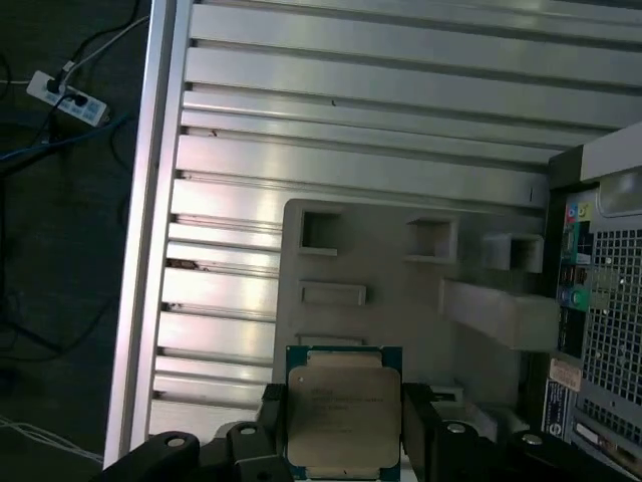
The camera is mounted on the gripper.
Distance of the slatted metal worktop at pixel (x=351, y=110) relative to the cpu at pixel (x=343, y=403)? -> roughly 273mm
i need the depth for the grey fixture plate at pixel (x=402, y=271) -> Around 347mm.
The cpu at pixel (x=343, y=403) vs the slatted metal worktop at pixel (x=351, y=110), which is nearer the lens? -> The cpu is nearer the lens.
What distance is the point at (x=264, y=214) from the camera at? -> Depth: 353mm.
